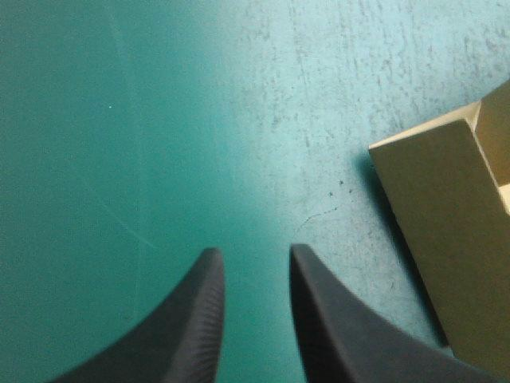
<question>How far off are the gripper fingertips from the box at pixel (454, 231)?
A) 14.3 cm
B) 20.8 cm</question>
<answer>B</answer>
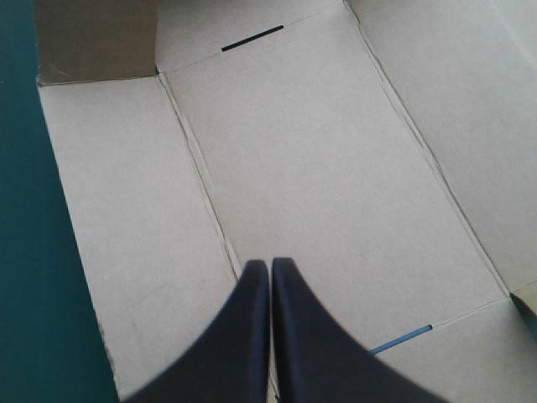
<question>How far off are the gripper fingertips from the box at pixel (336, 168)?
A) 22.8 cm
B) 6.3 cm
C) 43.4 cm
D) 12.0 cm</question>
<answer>A</answer>
